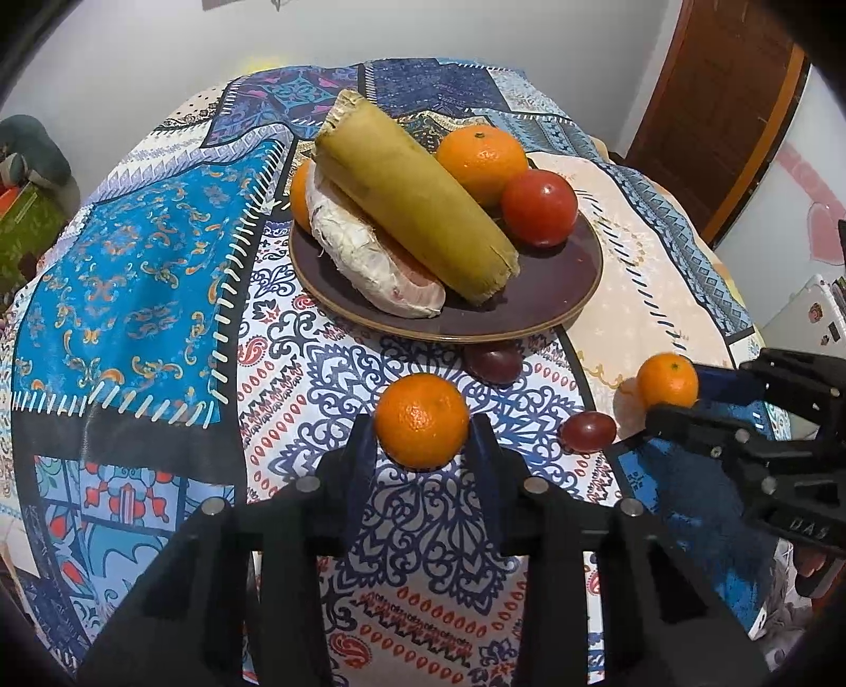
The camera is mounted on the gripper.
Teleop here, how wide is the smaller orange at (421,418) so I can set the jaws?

3.4 cm

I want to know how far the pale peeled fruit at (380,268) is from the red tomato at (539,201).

10.2 cm

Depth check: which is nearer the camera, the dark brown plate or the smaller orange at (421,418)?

The smaller orange

